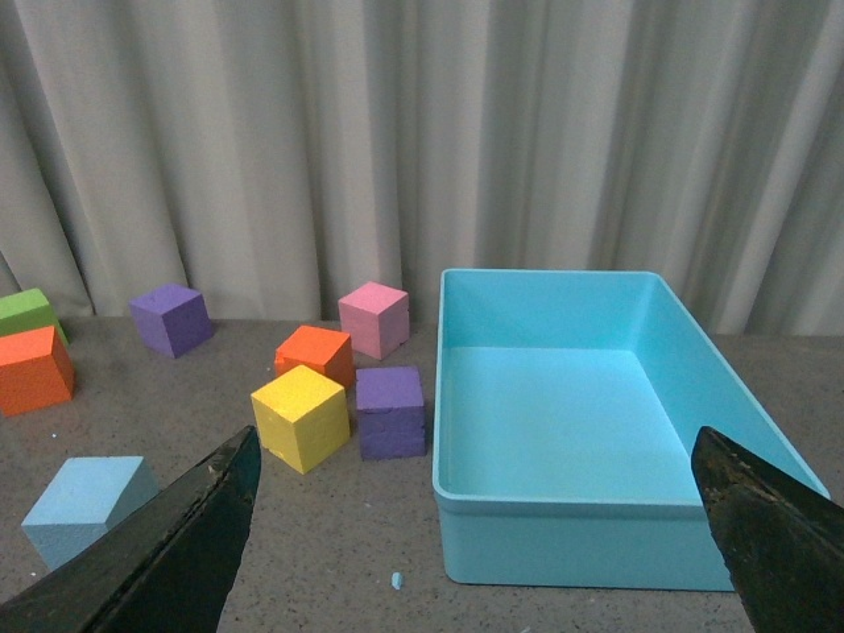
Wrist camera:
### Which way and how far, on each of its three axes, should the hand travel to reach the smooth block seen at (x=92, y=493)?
left by 24 cm, down by 21 cm, forward by 18 cm

